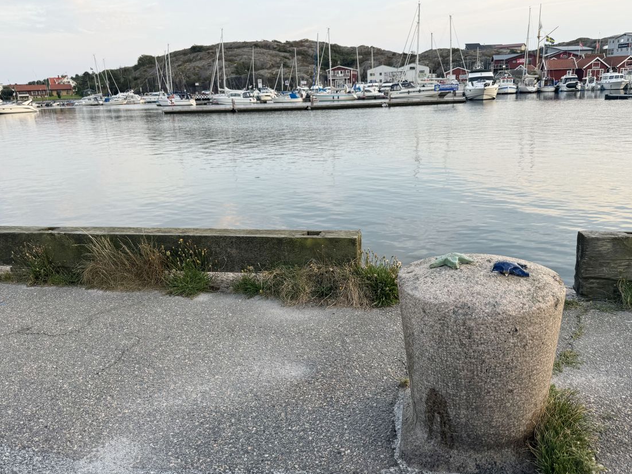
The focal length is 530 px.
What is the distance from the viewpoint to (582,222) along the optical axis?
11484 mm

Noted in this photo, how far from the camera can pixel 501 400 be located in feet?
9.15

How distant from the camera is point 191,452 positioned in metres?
3.26

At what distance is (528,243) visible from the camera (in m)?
10.4

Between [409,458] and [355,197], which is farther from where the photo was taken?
[355,197]

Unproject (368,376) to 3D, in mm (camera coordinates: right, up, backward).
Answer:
(404, -1064, -4029)

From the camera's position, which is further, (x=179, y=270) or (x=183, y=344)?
(x=179, y=270)

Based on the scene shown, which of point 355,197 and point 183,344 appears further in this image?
point 355,197

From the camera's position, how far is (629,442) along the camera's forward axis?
123 inches

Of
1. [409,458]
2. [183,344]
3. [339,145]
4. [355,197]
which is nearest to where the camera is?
[409,458]

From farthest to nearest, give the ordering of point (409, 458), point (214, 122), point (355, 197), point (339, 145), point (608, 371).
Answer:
1. point (214, 122)
2. point (339, 145)
3. point (355, 197)
4. point (608, 371)
5. point (409, 458)

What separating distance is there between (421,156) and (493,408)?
2054 centimetres

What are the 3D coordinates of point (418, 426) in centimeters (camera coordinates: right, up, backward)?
(60, -111, -308)

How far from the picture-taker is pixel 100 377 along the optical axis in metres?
4.17

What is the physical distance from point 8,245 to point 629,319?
22.2ft

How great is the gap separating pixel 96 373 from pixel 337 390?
1928mm

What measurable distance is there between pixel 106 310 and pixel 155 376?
165cm

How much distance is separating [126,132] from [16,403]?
143 feet

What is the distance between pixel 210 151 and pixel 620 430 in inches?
1048

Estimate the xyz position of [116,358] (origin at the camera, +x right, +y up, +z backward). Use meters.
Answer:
(-1.67, -1.02, -4.46)

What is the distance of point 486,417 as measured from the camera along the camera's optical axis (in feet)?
9.31

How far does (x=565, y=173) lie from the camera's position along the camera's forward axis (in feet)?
56.2

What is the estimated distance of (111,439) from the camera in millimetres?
3409
